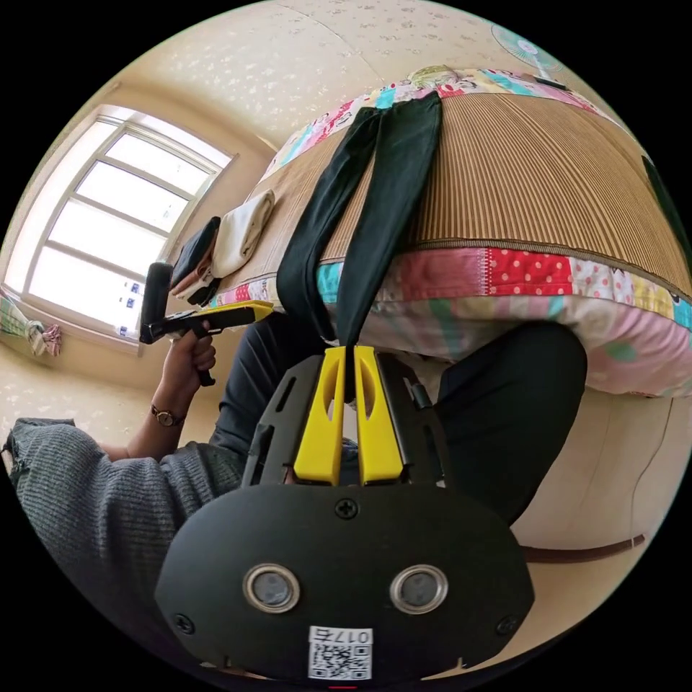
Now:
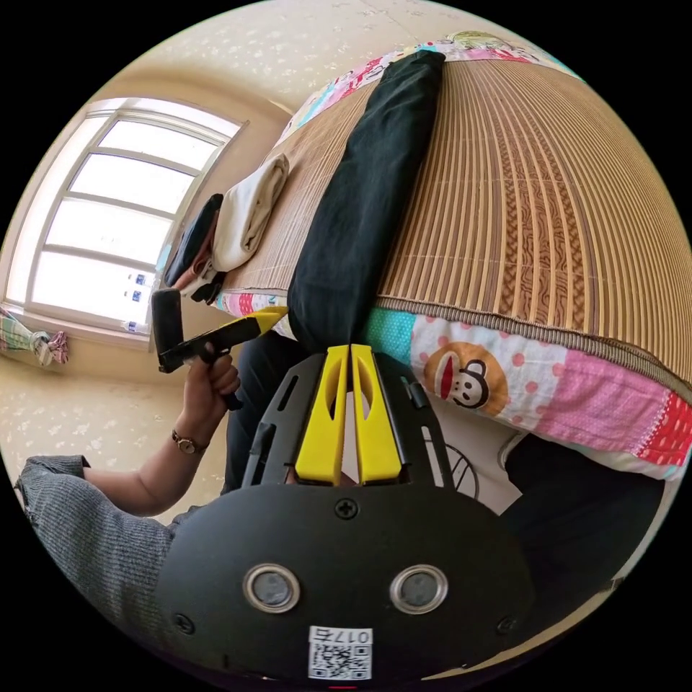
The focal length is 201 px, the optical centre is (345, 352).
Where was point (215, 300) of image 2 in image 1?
[210, 302]
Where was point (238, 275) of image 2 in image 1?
[234, 278]
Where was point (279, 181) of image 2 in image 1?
[268, 209]
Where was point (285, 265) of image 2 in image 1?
[273, 260]
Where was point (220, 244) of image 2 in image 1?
[219, 255]
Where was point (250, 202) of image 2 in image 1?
[247, 223]
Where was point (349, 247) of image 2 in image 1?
[311, 242]
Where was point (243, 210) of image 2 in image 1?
[241, 228]
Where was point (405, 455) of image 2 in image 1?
on the gripper
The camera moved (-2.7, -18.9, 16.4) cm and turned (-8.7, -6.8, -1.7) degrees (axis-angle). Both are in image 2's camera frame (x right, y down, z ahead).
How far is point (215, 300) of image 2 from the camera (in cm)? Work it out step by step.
Match in image 1: (210, 302)
Lens distortion: too large to triangulate
Estimated depth ≈ 75.6 cm
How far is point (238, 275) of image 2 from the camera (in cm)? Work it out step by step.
Match in image 1: (234, 278)
Lens distortion: too large to triangulate
Estimated depth ≈ 54.9 cm
